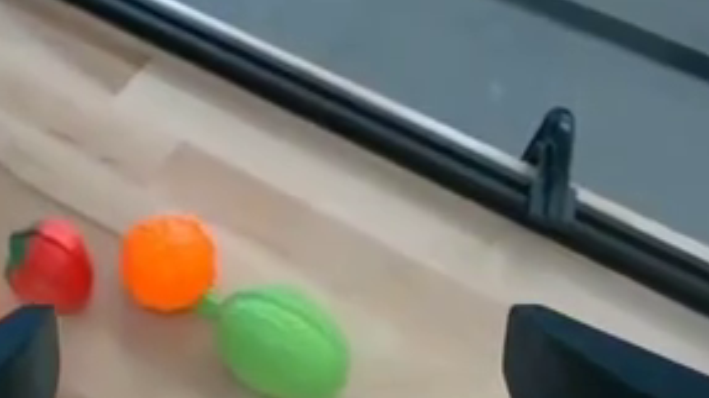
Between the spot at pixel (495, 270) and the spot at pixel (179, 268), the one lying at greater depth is the spot at pixel (495, 270).
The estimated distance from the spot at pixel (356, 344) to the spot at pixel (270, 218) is 89 millimeters.
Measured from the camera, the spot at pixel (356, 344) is 433 millimeters away.
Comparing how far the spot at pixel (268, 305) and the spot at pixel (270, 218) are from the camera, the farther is the spot at pixel (270, 218).
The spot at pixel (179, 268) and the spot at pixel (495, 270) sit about 179 millimeters from each other.
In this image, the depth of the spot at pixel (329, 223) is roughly 470 millimeters.
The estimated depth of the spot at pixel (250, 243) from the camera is 457 millimeters.
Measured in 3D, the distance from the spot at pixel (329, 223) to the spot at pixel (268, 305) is 91 millimeters.
